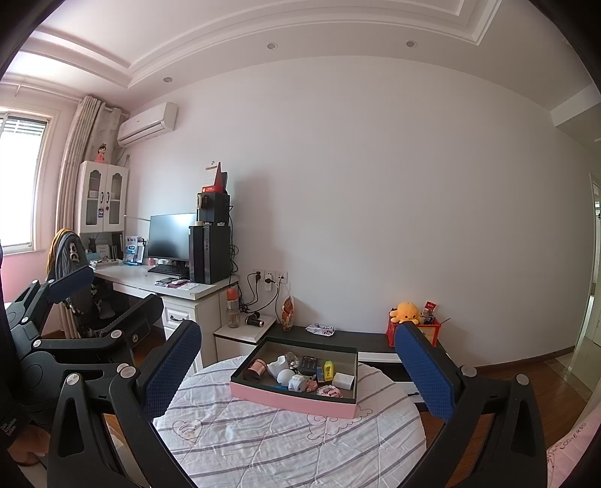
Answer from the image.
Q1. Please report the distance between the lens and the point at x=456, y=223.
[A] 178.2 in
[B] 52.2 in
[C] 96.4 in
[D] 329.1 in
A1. B

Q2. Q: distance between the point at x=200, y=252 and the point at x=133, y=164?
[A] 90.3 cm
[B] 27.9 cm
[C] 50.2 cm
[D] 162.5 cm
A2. D

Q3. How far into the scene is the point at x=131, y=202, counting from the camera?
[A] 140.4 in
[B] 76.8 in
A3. B

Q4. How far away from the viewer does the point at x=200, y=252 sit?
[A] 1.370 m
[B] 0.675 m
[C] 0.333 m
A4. A

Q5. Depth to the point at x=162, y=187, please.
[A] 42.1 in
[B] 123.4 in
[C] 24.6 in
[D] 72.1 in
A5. D

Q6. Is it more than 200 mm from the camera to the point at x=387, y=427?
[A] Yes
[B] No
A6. A

